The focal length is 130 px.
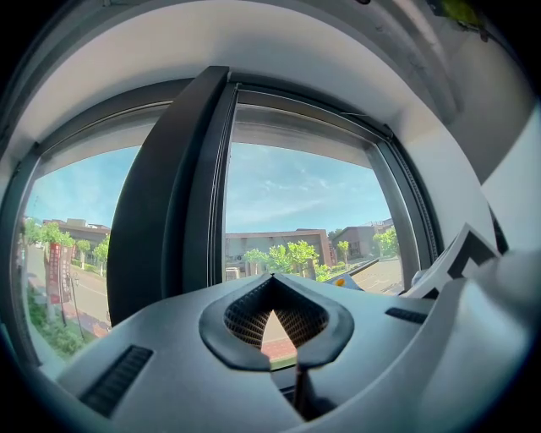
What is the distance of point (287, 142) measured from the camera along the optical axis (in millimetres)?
480

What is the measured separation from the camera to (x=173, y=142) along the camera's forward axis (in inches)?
5.44

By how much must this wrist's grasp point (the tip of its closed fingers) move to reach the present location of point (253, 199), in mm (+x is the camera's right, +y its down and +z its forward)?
(-66, -100, 314)

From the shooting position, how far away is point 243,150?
42.7cm

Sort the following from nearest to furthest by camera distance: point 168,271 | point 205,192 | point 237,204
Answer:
point 168,271
point 205,192
point 237,204

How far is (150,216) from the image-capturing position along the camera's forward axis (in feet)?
0.35

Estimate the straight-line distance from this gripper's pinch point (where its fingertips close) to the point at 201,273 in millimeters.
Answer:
85

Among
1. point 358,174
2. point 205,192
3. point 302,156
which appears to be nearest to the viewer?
point 205,192

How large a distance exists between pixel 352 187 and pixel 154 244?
0.72 metres

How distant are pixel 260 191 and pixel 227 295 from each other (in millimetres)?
385

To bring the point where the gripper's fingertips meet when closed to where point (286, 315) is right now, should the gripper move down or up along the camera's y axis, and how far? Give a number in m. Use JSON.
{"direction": "down", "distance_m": 0.029}

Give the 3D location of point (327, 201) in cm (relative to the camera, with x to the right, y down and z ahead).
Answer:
(24.0, -4.7, 50.8)

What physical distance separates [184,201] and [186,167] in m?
0.04

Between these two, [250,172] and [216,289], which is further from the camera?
[250,172]

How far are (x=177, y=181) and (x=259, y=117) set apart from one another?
0.45 meters

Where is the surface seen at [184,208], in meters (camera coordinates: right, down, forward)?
(-0.104, -0.005, 0.138)

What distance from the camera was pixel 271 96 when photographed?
0.35 meters

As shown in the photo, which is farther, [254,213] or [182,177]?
[254,213]

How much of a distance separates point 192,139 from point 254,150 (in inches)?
12.48

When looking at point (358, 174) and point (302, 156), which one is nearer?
point (302, 156)

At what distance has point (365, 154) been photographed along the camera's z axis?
0.63 meters

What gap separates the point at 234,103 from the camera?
26.7cm

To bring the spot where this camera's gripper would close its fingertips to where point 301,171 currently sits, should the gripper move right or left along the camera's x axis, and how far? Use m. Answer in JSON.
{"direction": "right", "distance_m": 0.115}

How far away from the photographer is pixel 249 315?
0.07 m

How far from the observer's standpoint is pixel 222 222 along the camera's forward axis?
0.17 meters

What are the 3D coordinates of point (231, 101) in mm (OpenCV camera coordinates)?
(-91, -260, 236)

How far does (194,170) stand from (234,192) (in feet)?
0.81
